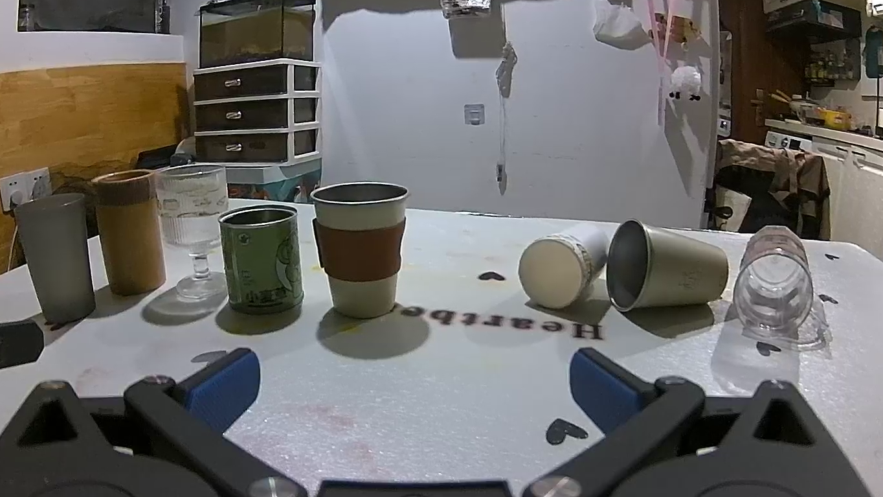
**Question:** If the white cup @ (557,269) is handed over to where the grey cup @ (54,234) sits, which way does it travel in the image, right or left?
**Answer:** left

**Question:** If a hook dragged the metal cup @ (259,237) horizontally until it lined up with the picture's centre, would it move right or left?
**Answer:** right

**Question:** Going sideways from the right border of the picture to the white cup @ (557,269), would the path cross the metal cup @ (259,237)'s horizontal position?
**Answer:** no

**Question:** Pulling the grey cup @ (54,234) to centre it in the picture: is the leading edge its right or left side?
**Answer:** right

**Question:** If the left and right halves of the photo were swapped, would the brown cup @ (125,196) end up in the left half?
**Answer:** no

